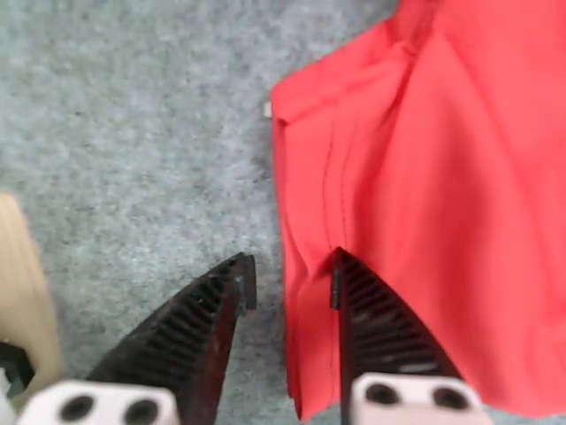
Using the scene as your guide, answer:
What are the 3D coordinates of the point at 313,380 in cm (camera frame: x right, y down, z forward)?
(1.2, 5.9, 13.6)

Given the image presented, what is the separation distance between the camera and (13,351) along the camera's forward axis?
135 millimetres

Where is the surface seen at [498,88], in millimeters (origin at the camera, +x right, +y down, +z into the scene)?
(58, -31, 106)

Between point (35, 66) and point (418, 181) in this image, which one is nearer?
point (35, 66)

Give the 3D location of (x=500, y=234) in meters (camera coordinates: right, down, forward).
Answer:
(0.065, 0.008, 0.117)

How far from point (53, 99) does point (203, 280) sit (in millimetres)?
60

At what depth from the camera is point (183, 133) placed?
0.354ft

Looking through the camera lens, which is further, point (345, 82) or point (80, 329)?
point (80, 329)

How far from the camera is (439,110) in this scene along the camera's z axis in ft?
0.356

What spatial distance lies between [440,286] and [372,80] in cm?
6.9

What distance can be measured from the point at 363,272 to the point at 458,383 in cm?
4.1

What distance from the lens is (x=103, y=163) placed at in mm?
110

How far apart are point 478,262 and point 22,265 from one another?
13.8 cm

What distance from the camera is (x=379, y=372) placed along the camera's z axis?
0.265 ft

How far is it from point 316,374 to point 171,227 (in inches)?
2.73

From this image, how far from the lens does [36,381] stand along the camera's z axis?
5.69 inches

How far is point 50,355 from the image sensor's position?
0.139 m

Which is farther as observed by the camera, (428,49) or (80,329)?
(80,329)

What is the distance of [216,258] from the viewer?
4.97 inches

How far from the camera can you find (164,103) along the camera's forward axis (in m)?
0.104

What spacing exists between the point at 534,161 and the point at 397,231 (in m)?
0.043
